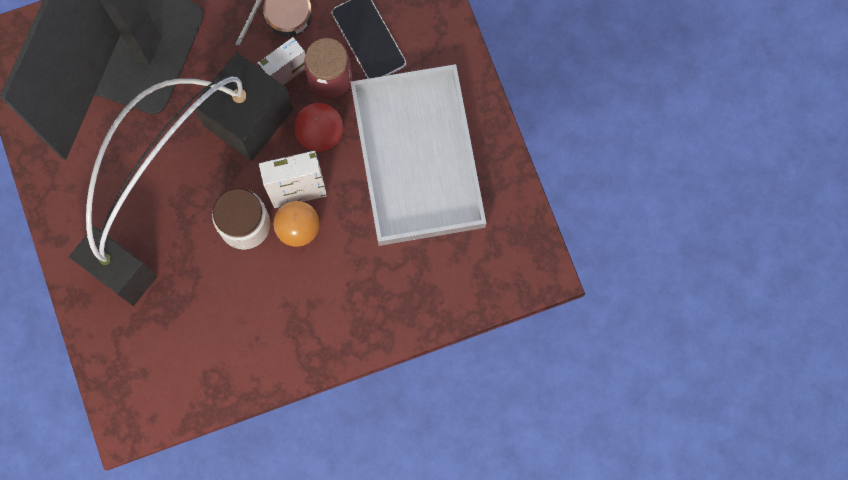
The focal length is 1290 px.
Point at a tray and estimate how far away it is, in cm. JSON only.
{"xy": [418, 155], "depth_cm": 226.2}
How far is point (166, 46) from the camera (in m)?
2.296
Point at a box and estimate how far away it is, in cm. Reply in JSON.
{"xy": [284, 62], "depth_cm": 221.4}
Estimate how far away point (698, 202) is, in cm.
295.3
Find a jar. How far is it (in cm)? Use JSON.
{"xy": [241, 218], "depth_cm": 214.0}
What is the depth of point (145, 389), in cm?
217.7
